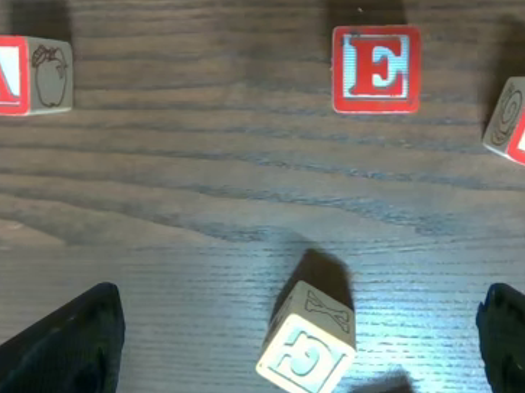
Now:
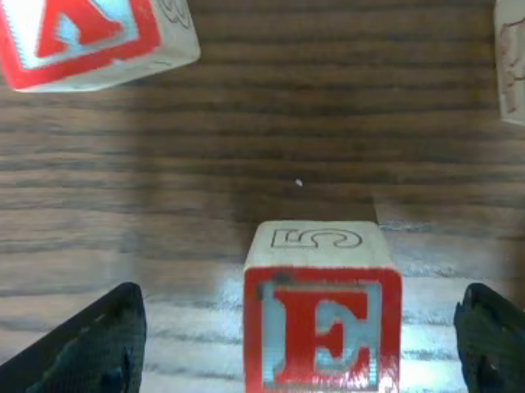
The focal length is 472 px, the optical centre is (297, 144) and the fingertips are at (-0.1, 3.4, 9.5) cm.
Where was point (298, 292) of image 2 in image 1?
[362, 41]
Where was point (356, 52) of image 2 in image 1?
out of view
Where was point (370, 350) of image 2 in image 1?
[403, 75]
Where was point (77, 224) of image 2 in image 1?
[223, 41]
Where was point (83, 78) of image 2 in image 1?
out of view
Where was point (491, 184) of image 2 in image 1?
[480, 8]
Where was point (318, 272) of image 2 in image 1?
[374, 29]
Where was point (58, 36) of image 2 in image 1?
out of view
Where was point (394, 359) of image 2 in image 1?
[417, 82]
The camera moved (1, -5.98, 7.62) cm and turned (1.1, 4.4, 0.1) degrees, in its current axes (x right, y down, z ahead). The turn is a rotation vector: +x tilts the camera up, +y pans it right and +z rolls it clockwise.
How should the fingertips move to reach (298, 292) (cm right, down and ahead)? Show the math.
In image 1: (362, 41)
Lens distortion: small
With the camera's turn undone = (362, 41) rotated by (-1.1, -4.4, -0.1) degrees = (325, 51)
Shift in y = 51 − 292 = -241 px
Pixels from centre = 51 − 144 = -93 px
Depth = (focal length × move down − pixels from centre × move ahead) ÷ shift = (472 × (-5.98) − (-93) × 7.62) ÷ (-241) = (-2822.56 − (-708.66)) ÷ (-241) = -2113.9 ÷ (-241) = 8.8 cm
Right of the camera = (x − centre x) × depth ÷ focal length = (298 − 297) × 8.8 ÷ 472 = 0.0 cm
Down from the camera = (y − centre y) × depth ÷ focal length = (292 − 144) × 8.8 ÷ 472 = 2.8 cm
Offset = (right, down, depth) − fingertips = (0.0, 2.8, 8.8) − (-0.1, 3.4, 9.5) = (0.1, -0.6, -0.7) cm
If I closed now, would that point be between the fingertips? yes
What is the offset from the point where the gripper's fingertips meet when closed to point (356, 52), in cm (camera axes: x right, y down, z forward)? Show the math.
In image 1: out of view, so can't triangulate
Depth by eye ≈ 11.2 cm
Right of the camera = (x − centre x) × depth ÷ focal length = (356 − 297) × 11.2 ÷ 472 = 1.4 cm
Down from the camera = (y − centre y) × depth ÷ focal length = (52 − 144) × 11.2 ÷ 472 = -2.2 cm
Offset = (right, down, depth) − fingertips = (1.4, -2.2, 11.2) − (-0.1, 3.4, 9.5) = (1.5, -5.6, 1.7) cm
If I closed now, would that point be between the fingertips? no
